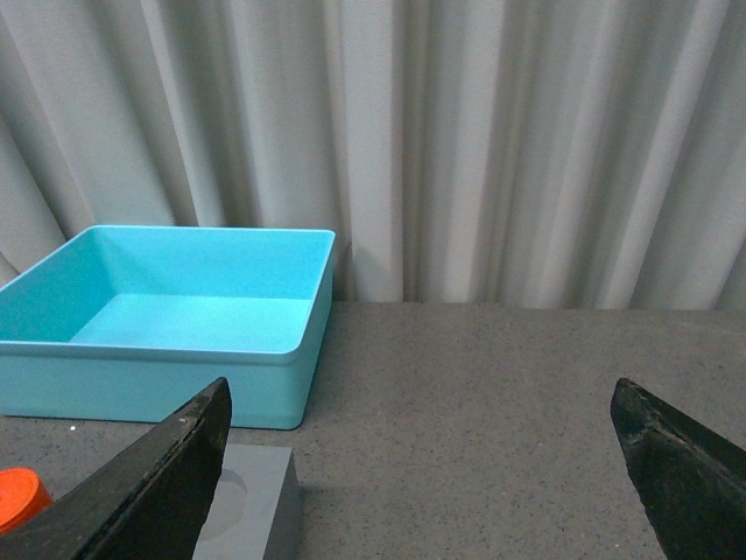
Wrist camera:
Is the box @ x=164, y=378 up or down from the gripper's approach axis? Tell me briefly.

You'd move down.

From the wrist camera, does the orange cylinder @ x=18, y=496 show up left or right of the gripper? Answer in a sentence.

To line up with the orange cylinder @ x=18, y=496, the gripper must shift left.

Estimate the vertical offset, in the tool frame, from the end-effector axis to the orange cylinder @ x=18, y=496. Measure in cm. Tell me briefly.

The gripper should go 18.7 cm down.

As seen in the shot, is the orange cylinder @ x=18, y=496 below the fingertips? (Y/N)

Y.

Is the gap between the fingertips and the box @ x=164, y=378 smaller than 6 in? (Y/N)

N

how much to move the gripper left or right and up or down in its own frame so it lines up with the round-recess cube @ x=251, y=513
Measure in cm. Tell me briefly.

Go 8.1 cm left and 18.4 cm down.

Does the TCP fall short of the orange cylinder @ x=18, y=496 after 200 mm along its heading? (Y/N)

N

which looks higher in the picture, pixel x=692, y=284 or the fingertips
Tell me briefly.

In the picture, pixel x=692, y=284 appears higher than the fingertips.

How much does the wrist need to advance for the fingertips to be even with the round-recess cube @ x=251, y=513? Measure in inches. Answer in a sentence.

Along where the gripper points, the separation between its tips and the round-recess cube @ x=251, y=513 is 3.7 in.

